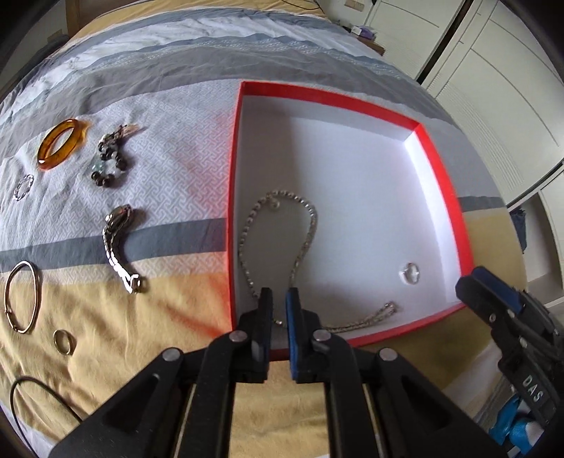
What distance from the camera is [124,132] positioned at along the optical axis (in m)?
0.156

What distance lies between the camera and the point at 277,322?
0.421 ft

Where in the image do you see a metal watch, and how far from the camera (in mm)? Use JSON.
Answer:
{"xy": [110, 245], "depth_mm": 121}

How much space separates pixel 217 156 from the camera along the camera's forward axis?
0.534ft

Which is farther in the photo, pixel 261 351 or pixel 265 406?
pixel 265 406

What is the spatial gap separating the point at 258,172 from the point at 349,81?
252mm

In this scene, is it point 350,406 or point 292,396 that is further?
point 292,396

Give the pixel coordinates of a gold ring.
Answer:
(64,341)

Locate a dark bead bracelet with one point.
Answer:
(109, 166)

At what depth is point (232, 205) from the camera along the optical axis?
11.8 centimetres

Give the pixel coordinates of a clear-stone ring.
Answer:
(410, 273)

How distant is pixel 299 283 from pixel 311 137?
13.4 cm

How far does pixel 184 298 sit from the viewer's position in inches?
4.79

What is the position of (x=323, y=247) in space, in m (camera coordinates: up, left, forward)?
(-0.007, -0.032, 0.154)

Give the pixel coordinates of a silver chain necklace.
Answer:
(310, 226)

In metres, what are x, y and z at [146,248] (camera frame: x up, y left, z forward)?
(-0.008, 0.091, 0.128)

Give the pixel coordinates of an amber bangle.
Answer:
(62, 144)

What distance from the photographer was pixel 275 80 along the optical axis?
8.58 inches

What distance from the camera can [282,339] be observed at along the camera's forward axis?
12.4 centimetres

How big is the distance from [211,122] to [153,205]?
0.318ft

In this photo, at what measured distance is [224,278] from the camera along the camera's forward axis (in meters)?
0.132

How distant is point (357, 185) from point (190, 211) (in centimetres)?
14.0
